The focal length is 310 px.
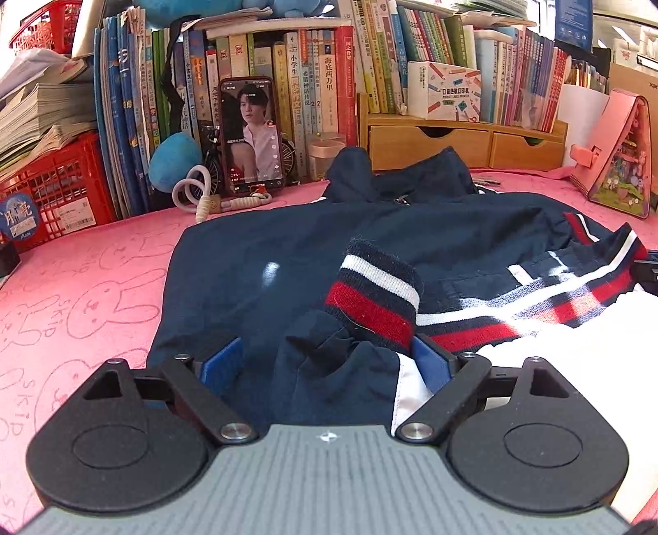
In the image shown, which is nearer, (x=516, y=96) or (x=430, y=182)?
(x=430, y=182)

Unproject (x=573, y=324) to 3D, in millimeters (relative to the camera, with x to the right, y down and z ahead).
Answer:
(161, 38, 152)

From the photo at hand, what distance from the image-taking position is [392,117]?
42.9 cm

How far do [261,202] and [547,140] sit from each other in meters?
0.586

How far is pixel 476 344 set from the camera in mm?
151

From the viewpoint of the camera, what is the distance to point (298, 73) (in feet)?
1.232

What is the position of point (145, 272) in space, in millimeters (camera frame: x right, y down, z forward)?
(-174, 6, 255)

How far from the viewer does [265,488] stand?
0.040m

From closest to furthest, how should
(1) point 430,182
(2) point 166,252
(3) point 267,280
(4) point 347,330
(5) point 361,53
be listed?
(4) point 347,330
(3) point 267,280
(2) point 166,252
(1) point 430,182
(5) point 361,53

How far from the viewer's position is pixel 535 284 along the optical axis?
18.5 cm

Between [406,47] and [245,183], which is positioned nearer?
[245,183]

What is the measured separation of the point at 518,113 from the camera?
1.533 ft

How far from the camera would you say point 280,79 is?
15.01 inches

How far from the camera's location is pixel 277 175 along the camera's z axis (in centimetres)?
38.4

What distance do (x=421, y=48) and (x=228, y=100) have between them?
0.345 meters

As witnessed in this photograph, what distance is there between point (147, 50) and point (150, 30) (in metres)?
0.031

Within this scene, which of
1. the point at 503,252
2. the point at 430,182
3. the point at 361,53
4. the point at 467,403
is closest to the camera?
the point at 467,403

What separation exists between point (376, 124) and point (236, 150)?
206 millimetres

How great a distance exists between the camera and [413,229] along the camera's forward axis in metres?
0.258

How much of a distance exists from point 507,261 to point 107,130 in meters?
0.474

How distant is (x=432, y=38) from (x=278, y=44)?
0.899 feet

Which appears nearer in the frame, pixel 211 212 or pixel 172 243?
pixel 172 243

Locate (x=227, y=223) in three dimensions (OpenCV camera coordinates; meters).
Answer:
(-0.085, -0.037, 0.249)
